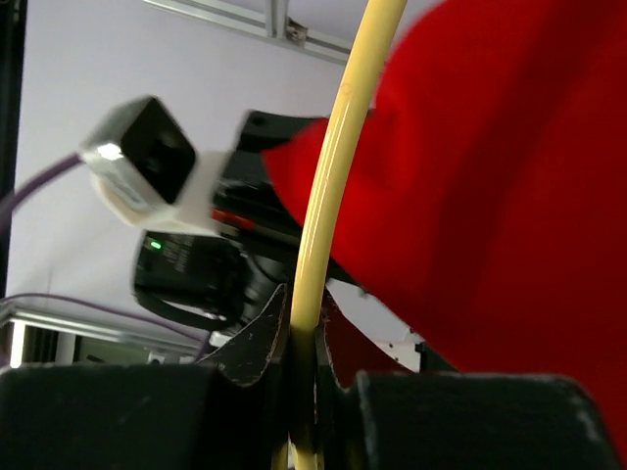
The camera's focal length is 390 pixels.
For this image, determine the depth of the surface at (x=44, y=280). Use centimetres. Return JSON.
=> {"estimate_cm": 83.1}
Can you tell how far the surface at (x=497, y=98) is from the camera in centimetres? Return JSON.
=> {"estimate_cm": 11.8}
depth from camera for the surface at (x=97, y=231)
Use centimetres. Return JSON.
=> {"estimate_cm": 80.9}
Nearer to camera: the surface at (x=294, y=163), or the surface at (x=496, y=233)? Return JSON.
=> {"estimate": "surface at (x=496, y=233)"}
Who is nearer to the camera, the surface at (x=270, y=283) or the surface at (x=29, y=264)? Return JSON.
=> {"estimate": "surface at (x=270, y=283)"}
